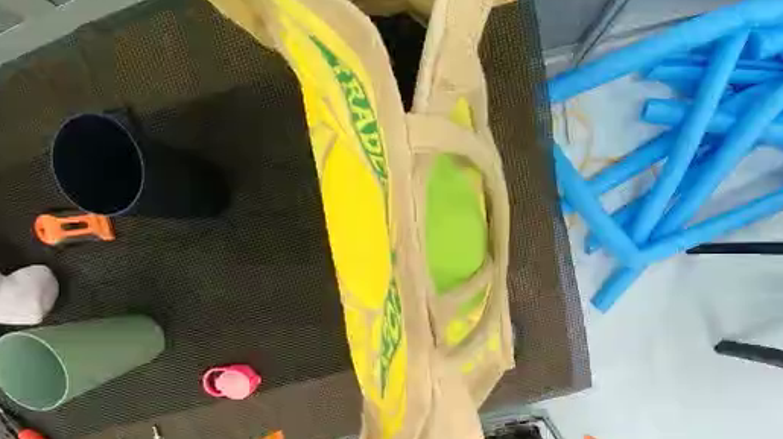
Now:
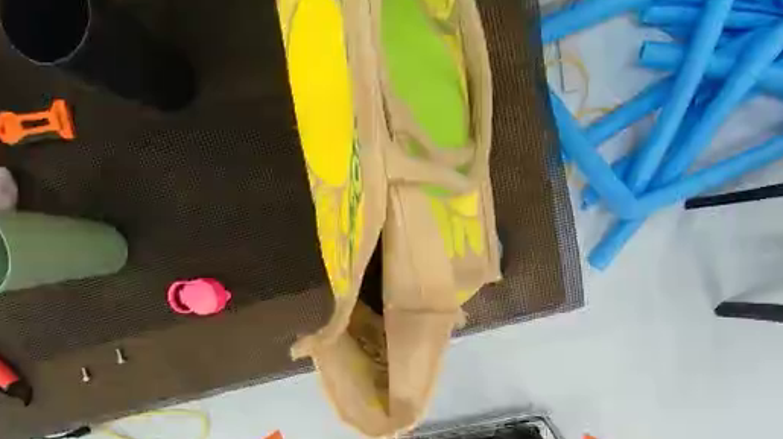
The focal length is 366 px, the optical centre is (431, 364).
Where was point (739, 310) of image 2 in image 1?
[739, 350]
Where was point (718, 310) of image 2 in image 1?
[718, 348]
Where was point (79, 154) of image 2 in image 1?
[117, 253]
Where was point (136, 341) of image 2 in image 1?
[170, 419]
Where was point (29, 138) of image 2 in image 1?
[68, 240]
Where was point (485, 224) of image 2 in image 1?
[502, 328]
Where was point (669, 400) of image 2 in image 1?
[670, 432]
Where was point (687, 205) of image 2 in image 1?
[689, 252]
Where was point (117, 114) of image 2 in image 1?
[155, 218]
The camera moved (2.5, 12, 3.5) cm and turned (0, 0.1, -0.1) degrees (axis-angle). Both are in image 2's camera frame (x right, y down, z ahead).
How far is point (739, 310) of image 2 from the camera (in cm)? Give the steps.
Same point in image 1: (739, 350)
Lens distortion: small
Corrected for the turn = (739, 350) rotated by (0, -0.1, 0.1) degrees = (738, 351)
Shift in y = 351 - 310 = 41 px
Pixels from centre = 351 - 364 = -13 px
Depth = (focal length · move down - pixels from centre · move ahead) / shift = (366 · 12 - (-13) · 3.5) / 41 = (4392 - (-45.5)) / 41 = 4437.5 / 41 = 108.2 cm
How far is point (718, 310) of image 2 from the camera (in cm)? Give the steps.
Same point in image 1: (718, 348)
Lens distortion: small
Corrected for the turn = (718, 348) rotated by (0, -0.1, 0.1) degrees = (717, 349)
Shift in y = 349 - 310 = 39 px
Pixels from centre = 349 - 364 = -15 px
Depth = (focal length · move down - pixels from centre · move ahead) / shift = (366 · 12 - (-15) · 3.5) / 39 = (4392 - (-52.5)) / 39 = 4444.5 / 39 = 114.0 cm
